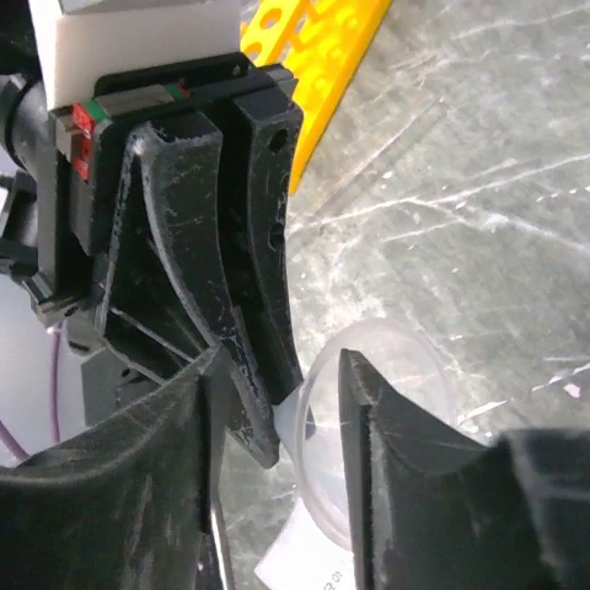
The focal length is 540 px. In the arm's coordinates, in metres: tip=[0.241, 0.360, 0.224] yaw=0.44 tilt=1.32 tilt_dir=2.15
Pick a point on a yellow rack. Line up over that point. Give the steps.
Yellow rack: at (337, 31)
Where the gripper would land: (471, 449)
Gap right in the image ≈ -0.068 m
Gap up in the image ≈ 0.367 m
Image right, in the arm's axes = (cos(yaw), sin(yaw)) = (cos(0.44), sin(0.44)) = (0.905, 0.426)
Image up, in the arm's axes = (-sin(yaw), cos(yaw)) = (-0.426, 0.905)
Move = gap right * image right + gap up * image up = -0.068 * (0.905, 0.426) + 0.367 * (-0.426, 0.905) = (-0.218, 0.303) m
Target = tip + move = (0.241, 0.360) + (-0.218, 0.303) = (0.023, 0.663) m
Distance to move = sqrt((-0.218)^2 + 0.303^2) = 0.373 m
Lined up already (within 0.02 m)? 0.373 >= 0.02, so no
